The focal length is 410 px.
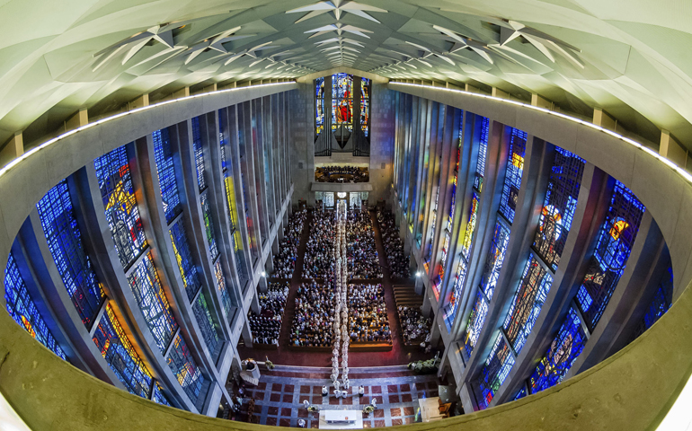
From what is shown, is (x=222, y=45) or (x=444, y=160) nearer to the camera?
(x=222, y=45)

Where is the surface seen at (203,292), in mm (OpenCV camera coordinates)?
(-5113, 2758, 14836)

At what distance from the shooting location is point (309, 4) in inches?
241

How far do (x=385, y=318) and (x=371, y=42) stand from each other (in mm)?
13978

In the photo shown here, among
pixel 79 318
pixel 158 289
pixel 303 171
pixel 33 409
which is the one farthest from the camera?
pixel 303 171

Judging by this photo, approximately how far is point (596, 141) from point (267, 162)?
20.8 m

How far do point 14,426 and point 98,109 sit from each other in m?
8.03

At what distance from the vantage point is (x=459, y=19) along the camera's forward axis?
537 cm

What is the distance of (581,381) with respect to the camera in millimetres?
1983

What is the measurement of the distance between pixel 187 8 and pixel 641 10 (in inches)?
152

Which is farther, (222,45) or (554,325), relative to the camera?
(554,325)

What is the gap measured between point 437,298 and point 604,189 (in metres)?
11.8

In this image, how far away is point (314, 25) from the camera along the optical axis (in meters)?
8.02

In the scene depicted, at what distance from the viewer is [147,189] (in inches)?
423

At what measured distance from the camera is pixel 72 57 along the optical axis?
170 inches

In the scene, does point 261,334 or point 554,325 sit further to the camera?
point 261,334

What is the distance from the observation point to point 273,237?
26.4 metres

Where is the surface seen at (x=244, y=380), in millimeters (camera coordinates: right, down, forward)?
(-4166, 6795, 17031)

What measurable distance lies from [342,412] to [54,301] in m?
10.1

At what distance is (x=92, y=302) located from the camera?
886 centimetres

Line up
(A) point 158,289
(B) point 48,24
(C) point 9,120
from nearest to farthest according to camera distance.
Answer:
(B) point 48,24
(C) point 9,120
(A) point 158,289

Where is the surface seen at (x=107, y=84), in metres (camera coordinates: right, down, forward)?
(-4.07, -2.23, 7.05)

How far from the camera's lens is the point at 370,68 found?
24.9 m
